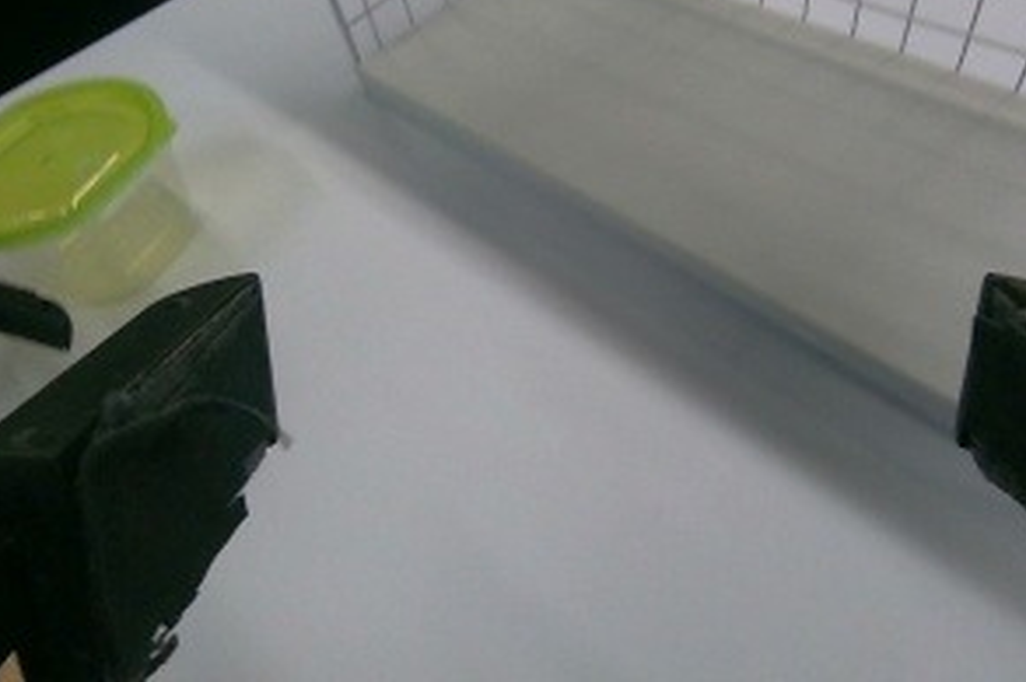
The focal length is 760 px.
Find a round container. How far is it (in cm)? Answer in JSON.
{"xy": [50, 197], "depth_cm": 30.9}
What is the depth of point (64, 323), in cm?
28.6
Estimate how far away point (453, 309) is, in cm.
31.6
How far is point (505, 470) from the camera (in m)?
0.27
